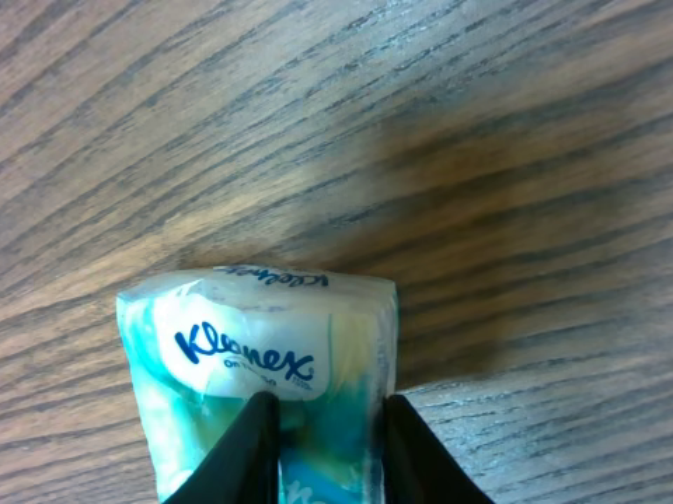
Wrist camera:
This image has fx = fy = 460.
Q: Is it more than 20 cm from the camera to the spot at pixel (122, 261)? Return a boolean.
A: False
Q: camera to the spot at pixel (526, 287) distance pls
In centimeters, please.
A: It's 9.4 cm away.
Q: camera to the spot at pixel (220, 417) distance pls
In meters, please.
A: I'd say 0.090 m.
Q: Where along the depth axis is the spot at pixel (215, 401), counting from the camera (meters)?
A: 0.090 m, roughly.
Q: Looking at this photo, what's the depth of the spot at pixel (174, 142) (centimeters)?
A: Its depth is about 10.0 cm.
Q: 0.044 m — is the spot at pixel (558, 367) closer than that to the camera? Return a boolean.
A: False
